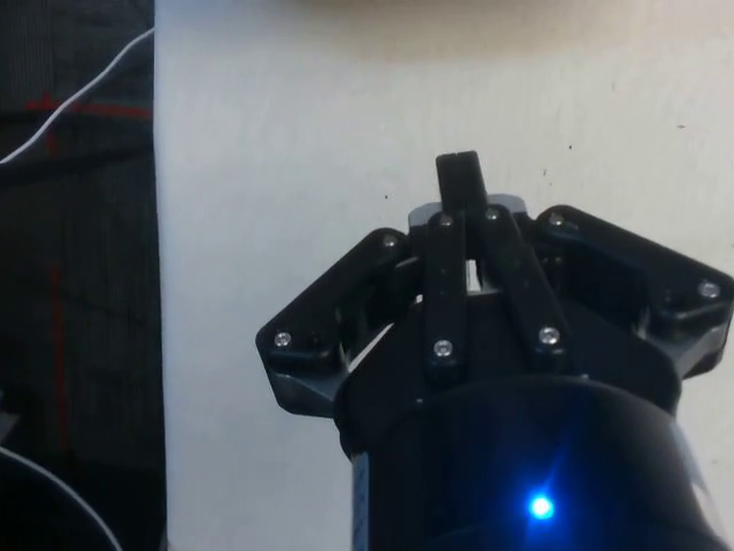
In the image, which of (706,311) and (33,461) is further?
(33,461)

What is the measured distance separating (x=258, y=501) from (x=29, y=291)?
1070mm

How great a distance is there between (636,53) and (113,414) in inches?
53.71

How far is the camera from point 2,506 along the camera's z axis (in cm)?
155.0

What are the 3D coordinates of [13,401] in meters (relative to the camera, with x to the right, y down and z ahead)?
(-0.781, 0.280, 1.571)

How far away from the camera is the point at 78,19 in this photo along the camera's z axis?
1.32m

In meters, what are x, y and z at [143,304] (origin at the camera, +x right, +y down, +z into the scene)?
(-0.461, 0.060, 1.459)

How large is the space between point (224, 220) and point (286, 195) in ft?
0.18

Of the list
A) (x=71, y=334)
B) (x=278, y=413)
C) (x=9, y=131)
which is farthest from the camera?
(x=71, y=334)

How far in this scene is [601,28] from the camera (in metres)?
0.49

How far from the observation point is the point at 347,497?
0.61 metres

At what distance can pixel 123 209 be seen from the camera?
1.41 metres

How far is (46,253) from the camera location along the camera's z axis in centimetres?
146.2

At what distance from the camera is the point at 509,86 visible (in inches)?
19.85

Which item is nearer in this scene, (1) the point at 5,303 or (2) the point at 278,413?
(2) the point at 278,413

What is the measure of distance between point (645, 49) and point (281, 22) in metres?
0.26

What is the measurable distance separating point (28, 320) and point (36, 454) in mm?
321

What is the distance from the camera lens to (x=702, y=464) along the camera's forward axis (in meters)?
0.55

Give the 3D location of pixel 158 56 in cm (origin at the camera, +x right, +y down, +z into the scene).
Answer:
(-15.7, -16.5, 53.8)

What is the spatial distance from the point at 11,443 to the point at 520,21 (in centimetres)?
153.5

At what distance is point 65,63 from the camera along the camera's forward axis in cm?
134.6

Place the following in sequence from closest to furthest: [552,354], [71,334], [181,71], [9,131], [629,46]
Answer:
1. [552,354]
2. [629,46]
3. [181,71]
4. [9,131]
5. [71,334]

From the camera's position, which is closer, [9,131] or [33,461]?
[9,131]
